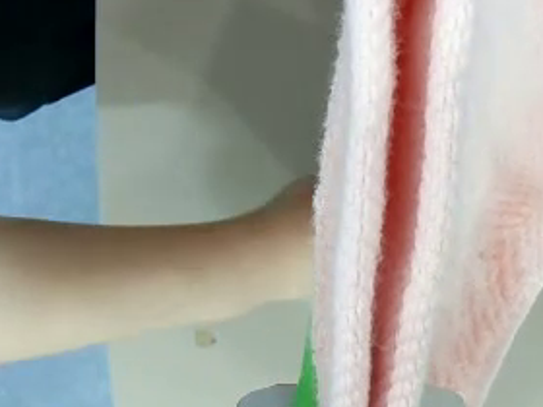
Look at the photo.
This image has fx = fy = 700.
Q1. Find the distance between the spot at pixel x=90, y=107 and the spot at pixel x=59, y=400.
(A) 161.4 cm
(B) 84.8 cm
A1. (B)

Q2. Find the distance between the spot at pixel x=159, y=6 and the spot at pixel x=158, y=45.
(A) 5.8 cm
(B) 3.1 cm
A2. (B)

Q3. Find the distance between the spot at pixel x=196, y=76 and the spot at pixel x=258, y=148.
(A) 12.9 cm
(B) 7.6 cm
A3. (B)

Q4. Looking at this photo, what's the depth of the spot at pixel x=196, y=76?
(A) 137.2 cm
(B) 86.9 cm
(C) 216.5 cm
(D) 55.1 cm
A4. (D)

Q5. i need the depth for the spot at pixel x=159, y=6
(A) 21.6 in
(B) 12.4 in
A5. (A)

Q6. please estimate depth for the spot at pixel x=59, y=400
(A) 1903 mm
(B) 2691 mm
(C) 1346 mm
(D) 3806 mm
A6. (A)

